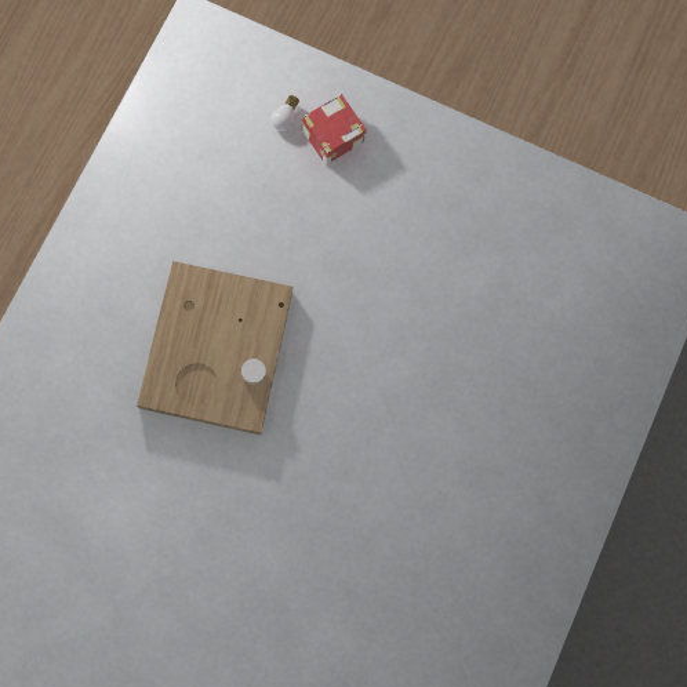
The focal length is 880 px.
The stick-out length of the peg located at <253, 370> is 0.017 m.
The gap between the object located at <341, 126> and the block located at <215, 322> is 0.186 m.
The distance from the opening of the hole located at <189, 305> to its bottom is 0.006 m.
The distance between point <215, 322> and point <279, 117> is 0.296 m.
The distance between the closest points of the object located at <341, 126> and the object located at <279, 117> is 0.013 m.
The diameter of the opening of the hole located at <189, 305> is 0.015 m.
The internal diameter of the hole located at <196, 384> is 0.055 m.
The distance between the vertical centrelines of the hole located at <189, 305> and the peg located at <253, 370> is 0.122 m.
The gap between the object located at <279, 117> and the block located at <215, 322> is 0.216 m.
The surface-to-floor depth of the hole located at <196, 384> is 0.004 m.
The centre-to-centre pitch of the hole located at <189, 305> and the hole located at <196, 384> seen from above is 0.104 m.
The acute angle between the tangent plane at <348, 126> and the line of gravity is 90 degrees.
